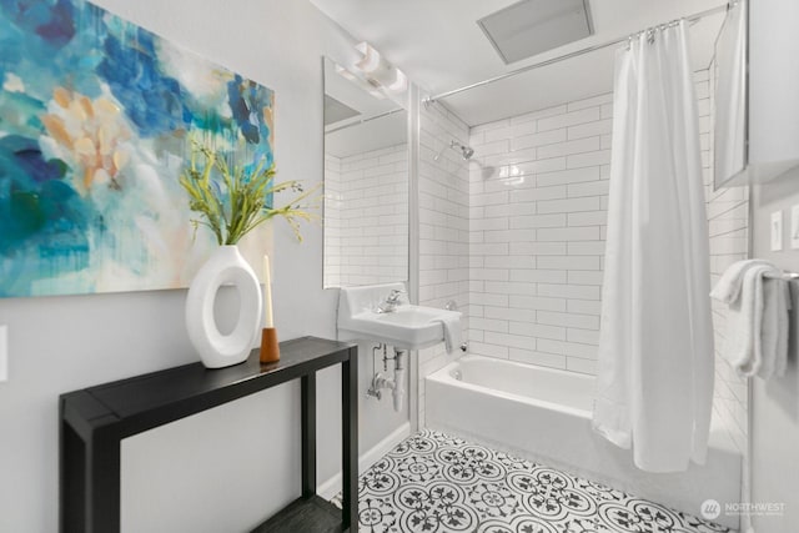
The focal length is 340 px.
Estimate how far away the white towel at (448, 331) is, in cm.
174.1
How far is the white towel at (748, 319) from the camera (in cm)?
101.9
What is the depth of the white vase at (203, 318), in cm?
104.8
